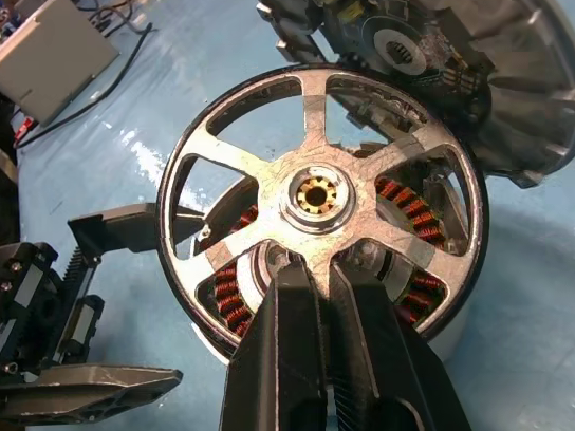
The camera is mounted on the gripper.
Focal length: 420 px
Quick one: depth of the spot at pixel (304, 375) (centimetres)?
Somewhere near 6.1 centimetres.
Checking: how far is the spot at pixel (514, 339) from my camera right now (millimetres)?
Somewhere near 136 millimetres.
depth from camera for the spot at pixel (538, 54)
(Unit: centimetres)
Somewhere near 7.6 centimetres.
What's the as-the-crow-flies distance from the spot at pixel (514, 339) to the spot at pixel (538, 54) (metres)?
Estimated: 0.095 metres.
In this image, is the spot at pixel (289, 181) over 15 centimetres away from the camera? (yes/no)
No.
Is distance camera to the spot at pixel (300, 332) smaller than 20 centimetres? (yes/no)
Yes.
